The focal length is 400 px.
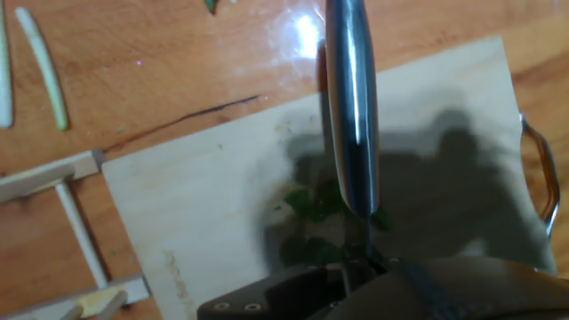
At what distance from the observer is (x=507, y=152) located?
0.33m

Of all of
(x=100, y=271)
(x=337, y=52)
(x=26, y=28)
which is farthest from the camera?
(x=100, y=271)

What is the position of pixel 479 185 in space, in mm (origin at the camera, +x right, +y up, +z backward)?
(155, -19, -329)

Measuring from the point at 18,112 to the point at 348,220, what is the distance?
0.969ft

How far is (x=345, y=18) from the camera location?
6.83 inches

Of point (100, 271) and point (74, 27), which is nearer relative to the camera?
point (74, 27)

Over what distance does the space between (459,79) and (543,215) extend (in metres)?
0.14

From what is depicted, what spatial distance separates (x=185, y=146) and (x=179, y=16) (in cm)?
10.5

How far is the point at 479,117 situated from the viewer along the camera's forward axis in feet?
1.05

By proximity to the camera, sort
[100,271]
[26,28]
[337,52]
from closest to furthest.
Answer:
[337,52] → [26,28] → [100,271]

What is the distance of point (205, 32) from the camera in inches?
12.95

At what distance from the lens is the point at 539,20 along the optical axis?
32.1 cm

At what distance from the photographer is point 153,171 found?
332mm

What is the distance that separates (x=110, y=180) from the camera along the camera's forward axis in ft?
1.10

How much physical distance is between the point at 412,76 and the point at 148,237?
0.834 ft

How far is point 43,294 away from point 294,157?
10.46 inches

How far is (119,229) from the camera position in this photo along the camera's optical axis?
0.36 metres

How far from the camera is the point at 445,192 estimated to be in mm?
331

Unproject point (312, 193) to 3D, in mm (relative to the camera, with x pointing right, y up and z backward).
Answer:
(18, -26, -332)

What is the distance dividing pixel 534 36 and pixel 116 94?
345mm

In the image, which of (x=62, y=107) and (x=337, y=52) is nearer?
(x=337, y=52)

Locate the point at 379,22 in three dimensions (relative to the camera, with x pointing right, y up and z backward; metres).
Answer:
(0.072, 0.112, -0.324)
